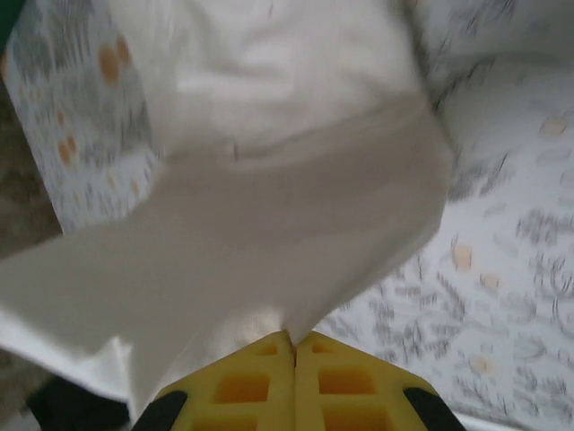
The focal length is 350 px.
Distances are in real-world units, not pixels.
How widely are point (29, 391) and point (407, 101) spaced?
0.795 meters

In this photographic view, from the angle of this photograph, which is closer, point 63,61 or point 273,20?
point 273,20

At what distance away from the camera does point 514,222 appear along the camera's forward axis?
0.170 meters

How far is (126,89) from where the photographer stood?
35.0 centimetres

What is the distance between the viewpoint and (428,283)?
207 mm

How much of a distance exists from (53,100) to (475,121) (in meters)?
0.527

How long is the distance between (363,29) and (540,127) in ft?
0.315

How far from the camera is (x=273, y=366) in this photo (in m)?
0.071

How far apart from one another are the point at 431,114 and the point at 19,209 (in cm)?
74.5

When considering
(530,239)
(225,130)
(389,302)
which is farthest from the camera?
(225,130)

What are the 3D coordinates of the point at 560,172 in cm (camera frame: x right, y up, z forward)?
(11.9, 1.9, 15.2)

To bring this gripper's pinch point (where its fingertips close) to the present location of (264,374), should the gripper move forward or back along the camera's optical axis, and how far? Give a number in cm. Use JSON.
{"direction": "back", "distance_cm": 2.3}

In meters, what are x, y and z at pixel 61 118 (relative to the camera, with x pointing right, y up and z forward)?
(-0.313, 0.133, 0.476)

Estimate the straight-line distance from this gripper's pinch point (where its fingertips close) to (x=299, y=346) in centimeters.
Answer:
1.4

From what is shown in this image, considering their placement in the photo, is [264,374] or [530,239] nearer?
[264,374]

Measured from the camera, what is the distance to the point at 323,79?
203 millimetres

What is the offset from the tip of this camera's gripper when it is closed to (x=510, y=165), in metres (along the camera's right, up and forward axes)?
(0.103, 0.059, 0.070)

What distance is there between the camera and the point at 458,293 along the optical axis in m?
0.198

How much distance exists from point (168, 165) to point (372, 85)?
0.663ft

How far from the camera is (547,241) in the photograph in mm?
163

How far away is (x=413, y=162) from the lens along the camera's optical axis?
183mm

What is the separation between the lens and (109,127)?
15.62 inches

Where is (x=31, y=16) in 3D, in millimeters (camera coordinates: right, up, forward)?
(-325, 250, 437)

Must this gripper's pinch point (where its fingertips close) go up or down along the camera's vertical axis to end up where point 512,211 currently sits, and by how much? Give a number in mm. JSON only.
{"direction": "up", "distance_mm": 37}

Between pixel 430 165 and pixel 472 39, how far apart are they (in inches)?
2.34

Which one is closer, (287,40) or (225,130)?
(287,40)

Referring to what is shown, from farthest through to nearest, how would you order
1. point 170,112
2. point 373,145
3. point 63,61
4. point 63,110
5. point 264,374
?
point 63,110 → point 63,61 → point 170,112 → point 373,145 → point 264,374
